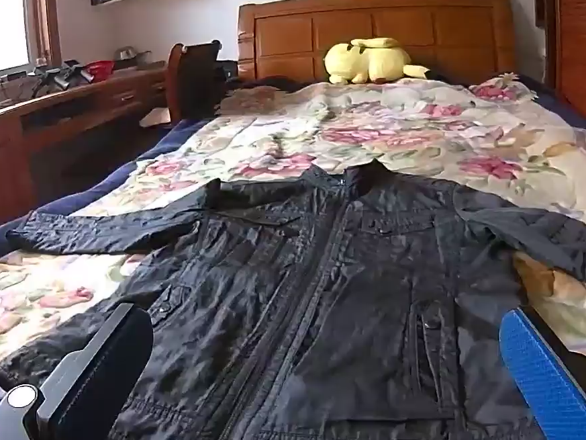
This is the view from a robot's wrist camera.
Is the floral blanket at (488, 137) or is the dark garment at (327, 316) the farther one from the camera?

The floral blanket

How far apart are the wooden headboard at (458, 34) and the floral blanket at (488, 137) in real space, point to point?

1.00 metres

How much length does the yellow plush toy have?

0.38 metres

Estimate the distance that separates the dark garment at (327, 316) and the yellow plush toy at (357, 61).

1.51 metres

